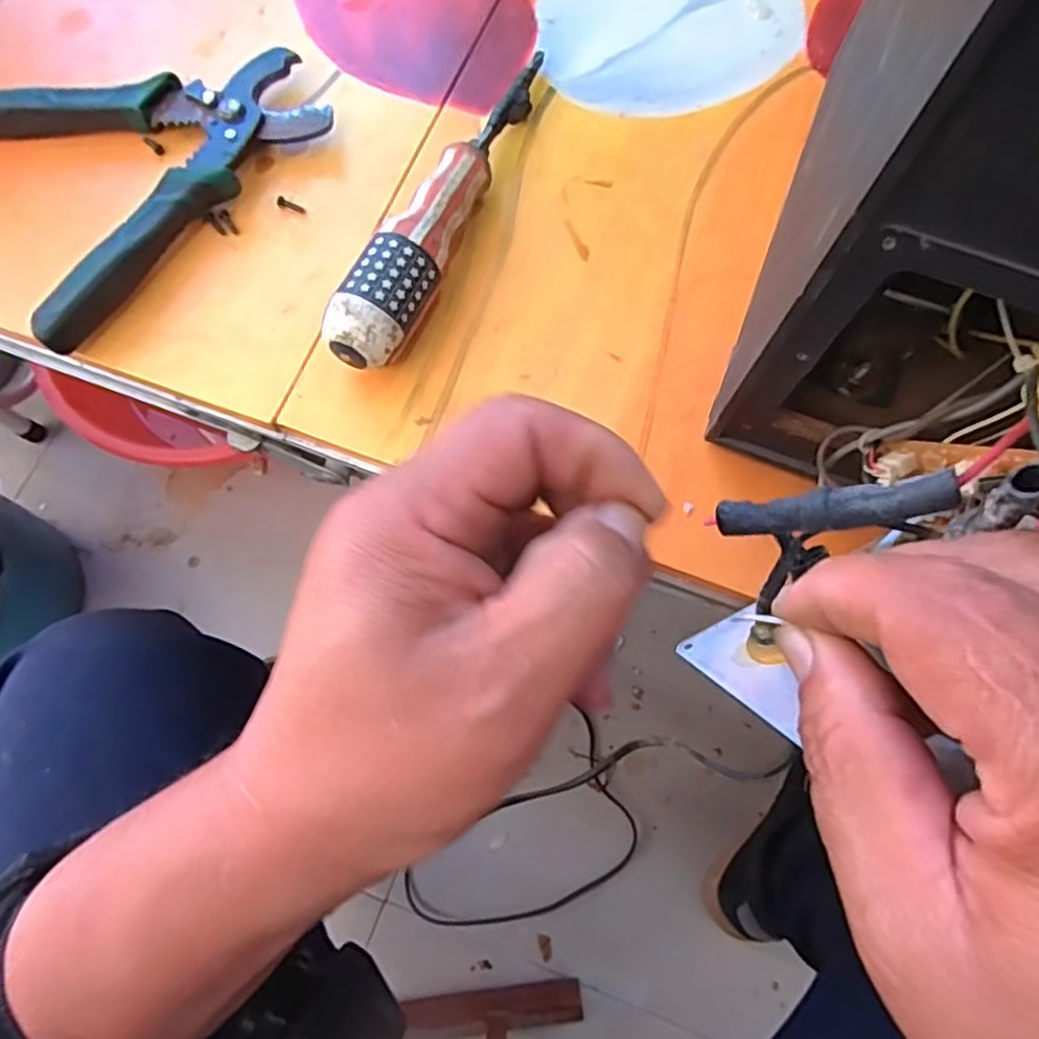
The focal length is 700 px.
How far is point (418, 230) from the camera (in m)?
0.289
